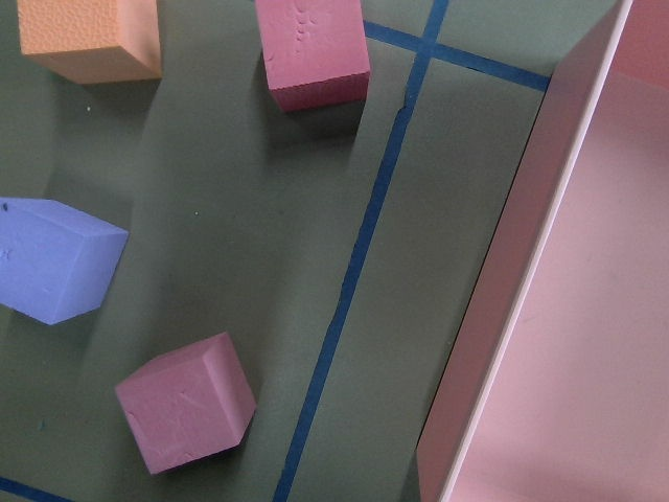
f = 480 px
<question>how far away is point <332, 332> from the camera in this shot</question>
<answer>approximately 13.5 in</answer>
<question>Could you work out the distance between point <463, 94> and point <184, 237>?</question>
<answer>approximately 8.6 in</answer>
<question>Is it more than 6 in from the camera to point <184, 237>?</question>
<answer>yep</answer>
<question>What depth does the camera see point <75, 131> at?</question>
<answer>approximately 13.4 in</answer>
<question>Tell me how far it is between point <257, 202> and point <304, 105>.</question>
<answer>approximately 2.9 in</answer>
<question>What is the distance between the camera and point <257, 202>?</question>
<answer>approximately 13.3 in</answer>
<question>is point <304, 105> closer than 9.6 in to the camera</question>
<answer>nope</answer>
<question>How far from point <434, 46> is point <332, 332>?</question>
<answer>approximately 8.2 in</answer>
